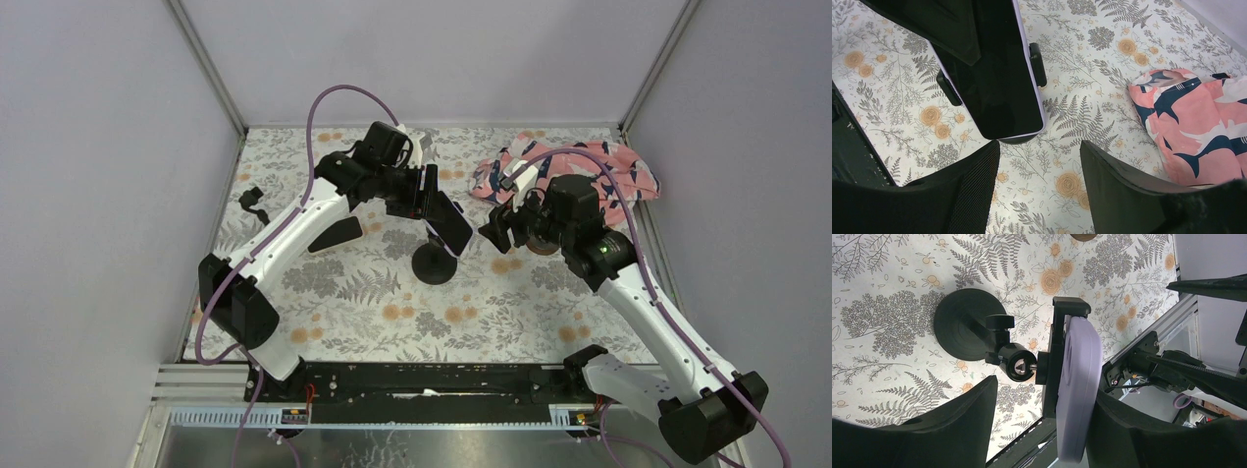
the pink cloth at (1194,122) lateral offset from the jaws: right by 260 millimeters
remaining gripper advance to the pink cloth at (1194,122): 143 millimeters
